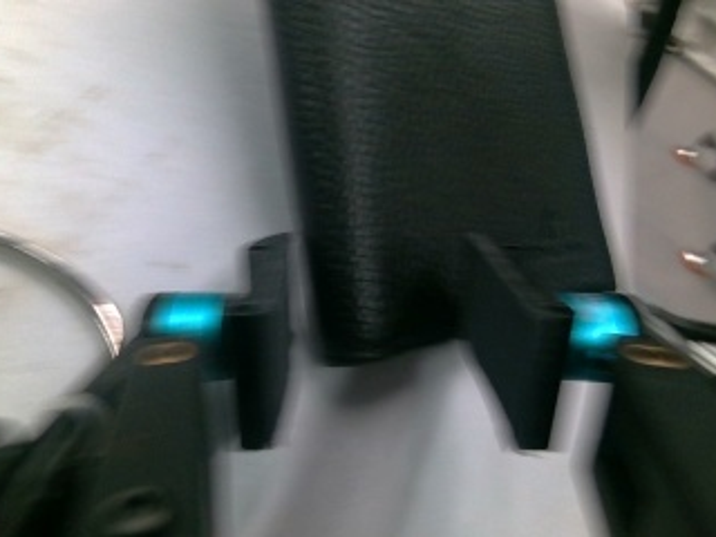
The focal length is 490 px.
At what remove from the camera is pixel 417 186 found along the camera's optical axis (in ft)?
0.340

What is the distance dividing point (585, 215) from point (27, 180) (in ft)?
0.445

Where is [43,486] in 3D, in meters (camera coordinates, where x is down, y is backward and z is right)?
(0.022, -0.047, -0.031)

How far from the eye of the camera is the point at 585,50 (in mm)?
256

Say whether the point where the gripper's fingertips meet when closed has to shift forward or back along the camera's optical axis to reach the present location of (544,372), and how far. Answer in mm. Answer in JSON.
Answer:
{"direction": "back", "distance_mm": 40}

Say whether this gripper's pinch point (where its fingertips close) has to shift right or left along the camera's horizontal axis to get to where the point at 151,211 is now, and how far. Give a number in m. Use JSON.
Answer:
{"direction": "left", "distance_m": 0.053}

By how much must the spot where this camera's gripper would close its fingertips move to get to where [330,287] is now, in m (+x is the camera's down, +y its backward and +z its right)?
(-0.004, 0.022, -0.010)

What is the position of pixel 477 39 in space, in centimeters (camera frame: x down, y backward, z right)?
(-6.1, -12.9, 3.1)

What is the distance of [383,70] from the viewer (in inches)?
4.21

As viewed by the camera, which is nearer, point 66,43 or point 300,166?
point 300,166

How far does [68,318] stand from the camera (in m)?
0.091

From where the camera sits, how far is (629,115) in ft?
0.777

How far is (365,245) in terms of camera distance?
9.4cm

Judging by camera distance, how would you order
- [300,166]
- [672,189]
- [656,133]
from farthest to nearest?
[656,133], [672,189], [300,166]

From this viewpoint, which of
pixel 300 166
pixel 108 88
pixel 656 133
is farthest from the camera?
pixel 656 133

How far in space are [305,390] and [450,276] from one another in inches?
1.55

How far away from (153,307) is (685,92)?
288.3 centimetres

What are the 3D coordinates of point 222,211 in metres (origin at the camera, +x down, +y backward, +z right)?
(-0.014, -0.118, -0.033)

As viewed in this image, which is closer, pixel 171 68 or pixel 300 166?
pixel 300 166

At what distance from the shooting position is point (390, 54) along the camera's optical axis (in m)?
0.109

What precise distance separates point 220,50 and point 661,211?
6.186ft

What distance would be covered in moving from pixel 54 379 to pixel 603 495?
0.092 metres

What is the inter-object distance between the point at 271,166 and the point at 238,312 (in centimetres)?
7.0

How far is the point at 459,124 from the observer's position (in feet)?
0.379

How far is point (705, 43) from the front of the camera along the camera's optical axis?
8.896 feet

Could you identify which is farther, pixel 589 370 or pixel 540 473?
pixel 540 473

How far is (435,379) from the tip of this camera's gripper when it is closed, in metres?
0.024
